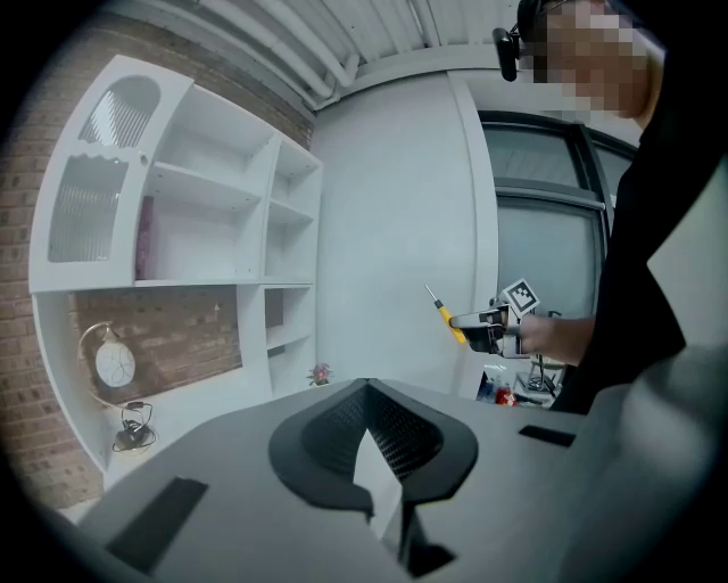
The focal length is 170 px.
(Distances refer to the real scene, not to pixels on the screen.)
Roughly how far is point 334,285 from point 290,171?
28.71 inches

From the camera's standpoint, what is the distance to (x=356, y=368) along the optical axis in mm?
977

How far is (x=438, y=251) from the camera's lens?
2.520 ft

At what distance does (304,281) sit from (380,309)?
41.2 centimetres

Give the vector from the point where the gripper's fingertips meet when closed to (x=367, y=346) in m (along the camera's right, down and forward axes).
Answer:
(0.008, 0.254, 0.827)

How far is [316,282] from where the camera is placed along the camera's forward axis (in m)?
1.084

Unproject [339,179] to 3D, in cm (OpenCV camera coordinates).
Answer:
(-16.6, -73.5, 99.2)

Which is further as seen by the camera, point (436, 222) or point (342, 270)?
point (342, 270)

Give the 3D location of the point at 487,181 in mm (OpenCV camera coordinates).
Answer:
(585, -529, 633)

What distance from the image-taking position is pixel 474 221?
690mm

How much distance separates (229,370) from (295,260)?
2.331 ft

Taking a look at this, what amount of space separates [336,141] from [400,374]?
1.596 meters

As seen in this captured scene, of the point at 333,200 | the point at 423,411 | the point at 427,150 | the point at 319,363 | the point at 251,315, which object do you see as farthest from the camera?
the point at 319,363

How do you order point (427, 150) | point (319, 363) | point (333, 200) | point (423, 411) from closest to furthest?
point (423, 411) → point (427, 150) → point (333, 200) → point (319, 363)

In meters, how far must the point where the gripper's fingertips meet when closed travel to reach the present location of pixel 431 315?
0.753

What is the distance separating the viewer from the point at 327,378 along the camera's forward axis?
747 mm

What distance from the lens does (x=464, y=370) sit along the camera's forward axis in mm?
719

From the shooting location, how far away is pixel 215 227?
58.8cm

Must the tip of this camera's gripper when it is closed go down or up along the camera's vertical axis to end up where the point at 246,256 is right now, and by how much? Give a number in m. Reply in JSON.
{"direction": "up", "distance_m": 0.199}

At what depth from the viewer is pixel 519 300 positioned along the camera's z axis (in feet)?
0.917

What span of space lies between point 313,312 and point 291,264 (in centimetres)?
29.4

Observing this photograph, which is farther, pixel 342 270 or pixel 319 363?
pixel 319 363

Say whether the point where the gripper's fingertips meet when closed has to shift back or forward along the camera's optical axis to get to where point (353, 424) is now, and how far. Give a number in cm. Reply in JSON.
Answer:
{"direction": "back", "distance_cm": 2.4}

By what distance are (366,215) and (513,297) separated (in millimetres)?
822

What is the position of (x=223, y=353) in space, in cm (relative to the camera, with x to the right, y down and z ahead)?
(-73.4, 31.9, 71.2)

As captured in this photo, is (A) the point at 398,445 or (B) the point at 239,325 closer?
(A) the point at 398,445

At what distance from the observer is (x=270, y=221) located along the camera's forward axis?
817 mm
